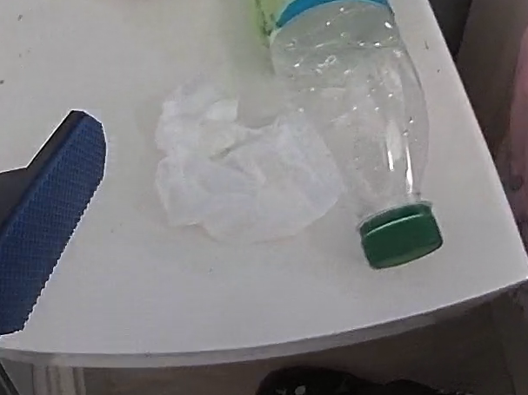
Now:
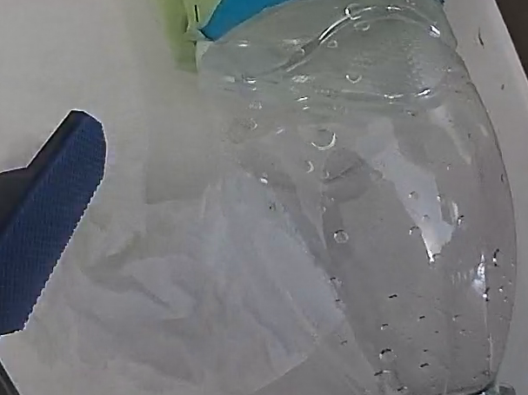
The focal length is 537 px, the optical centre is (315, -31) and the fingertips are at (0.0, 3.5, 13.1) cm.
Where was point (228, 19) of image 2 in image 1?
[286, 17]
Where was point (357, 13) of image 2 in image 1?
[345, 14]
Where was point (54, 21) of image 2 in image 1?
[175, 35]
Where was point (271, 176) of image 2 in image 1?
[310, 110]
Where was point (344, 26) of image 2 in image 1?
[339, 21]
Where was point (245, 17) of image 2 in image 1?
[294, 16]
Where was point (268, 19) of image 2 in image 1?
[304, 17]
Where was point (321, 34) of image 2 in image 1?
[329, 25]
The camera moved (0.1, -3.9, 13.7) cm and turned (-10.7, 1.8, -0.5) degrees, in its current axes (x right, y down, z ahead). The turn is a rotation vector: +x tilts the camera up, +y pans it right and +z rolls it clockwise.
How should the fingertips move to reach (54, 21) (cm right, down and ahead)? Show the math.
Match in image 1: (175, 35)
Lens distortion: too large to triangulate
Estimated depth ~ 18.0 cm
Right of the camera ~ -9.6 cm
Down from the camera ~ 1.9 cm
From the fingertips = (right, down, depth) - fingertips = (-9.6, 1.9, 18.0) - (0.0, 3.5, 13.1) = (-9.6, -1.6, 4.9) cm
Is that point where the fingertips would close? no
